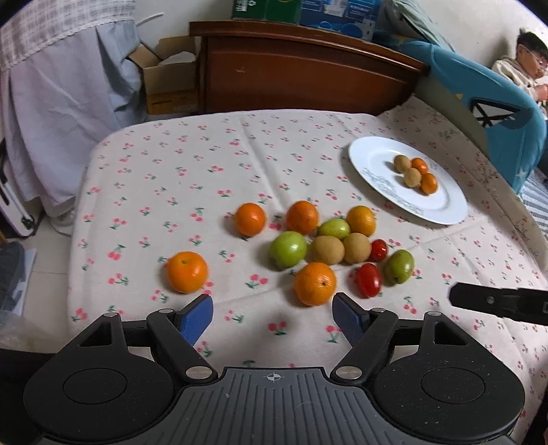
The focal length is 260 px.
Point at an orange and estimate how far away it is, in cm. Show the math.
Location: (314, 284)
Opposite edges: (298, 299), (332, 270)
Size in pixels = √((332 - 298)² + (299 - 270)²) = 45 px
Physical size ≈ 3.4 cm
Distance = focal length × physical size / size in pixels = 260 × 3.4 / 45 = 19.6 cm
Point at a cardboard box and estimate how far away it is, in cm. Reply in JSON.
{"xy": [170, 85], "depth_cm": 48.1}
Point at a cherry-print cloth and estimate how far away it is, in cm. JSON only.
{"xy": [164, 187], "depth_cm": 26.1}
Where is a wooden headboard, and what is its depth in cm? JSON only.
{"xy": [253, 65], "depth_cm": 38.6}
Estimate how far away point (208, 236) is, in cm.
22.8
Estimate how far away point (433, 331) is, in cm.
7.0
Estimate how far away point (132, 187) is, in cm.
25.3
